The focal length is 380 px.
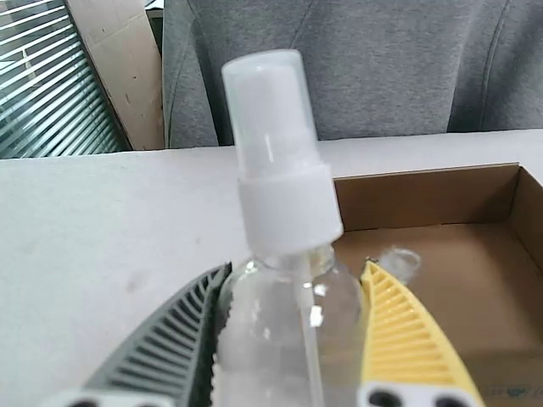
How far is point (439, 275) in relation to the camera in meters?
0.269

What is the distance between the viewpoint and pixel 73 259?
313 millimetres

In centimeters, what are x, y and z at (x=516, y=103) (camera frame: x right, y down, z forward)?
(28.1, -11.5, 44.3)

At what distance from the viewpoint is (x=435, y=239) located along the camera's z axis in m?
0.297

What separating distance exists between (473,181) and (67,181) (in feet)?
1.276

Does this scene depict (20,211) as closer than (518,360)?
No

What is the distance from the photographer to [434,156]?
407 mm

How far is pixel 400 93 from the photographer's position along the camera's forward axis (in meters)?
0.428

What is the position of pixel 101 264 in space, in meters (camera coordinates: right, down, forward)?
(-0.136, 0.048, 0.306)

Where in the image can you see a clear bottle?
[288,340]

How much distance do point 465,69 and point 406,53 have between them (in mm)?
88

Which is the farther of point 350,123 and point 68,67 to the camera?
point 68,67

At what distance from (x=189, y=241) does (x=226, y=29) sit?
0.255 meters

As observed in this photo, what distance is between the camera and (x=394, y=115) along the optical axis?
440mm

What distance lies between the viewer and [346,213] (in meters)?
0.302

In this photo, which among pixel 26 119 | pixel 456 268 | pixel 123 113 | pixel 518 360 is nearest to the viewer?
pixel 518 360

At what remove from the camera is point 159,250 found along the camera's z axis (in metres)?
0.314

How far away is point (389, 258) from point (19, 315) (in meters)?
0.268
